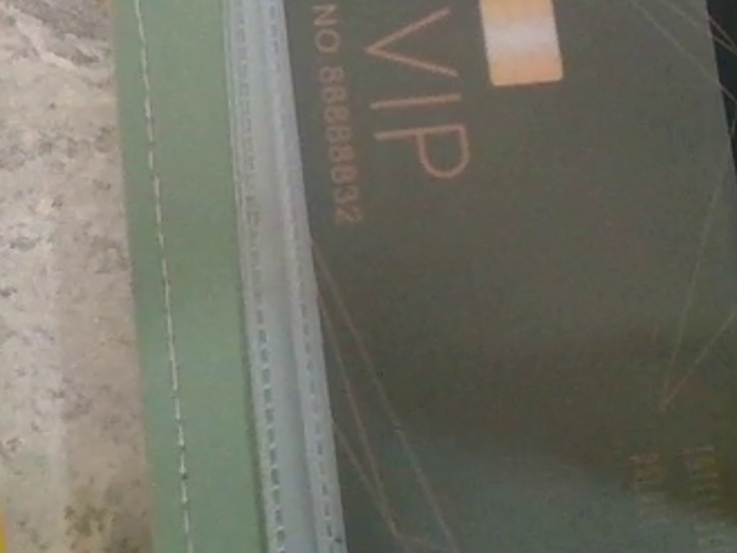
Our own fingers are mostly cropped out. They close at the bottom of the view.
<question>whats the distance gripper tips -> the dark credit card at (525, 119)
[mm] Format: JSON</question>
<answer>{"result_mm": 46}</answer>
